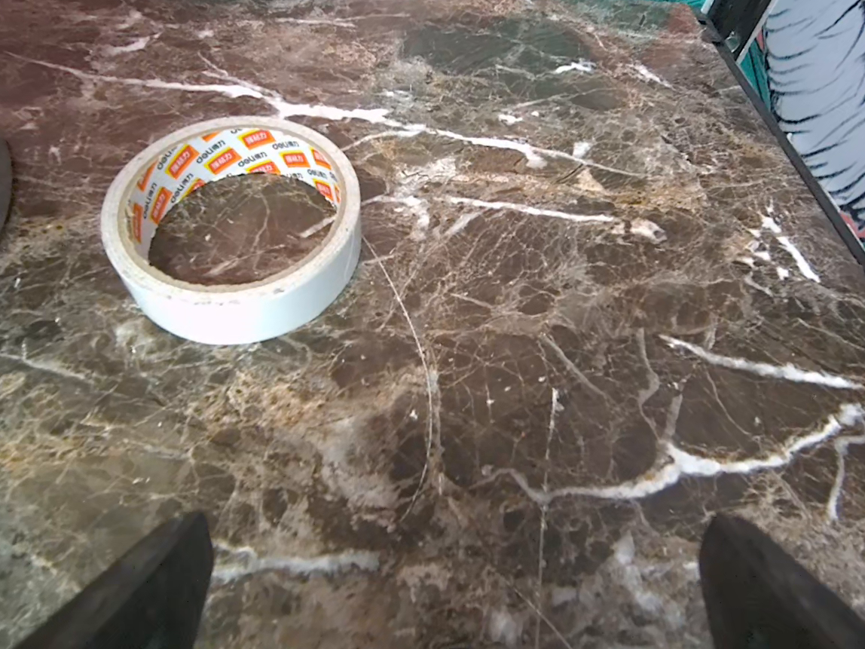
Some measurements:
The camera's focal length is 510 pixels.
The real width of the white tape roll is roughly 88 millimeters.
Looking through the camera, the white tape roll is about 220 millimeters away.
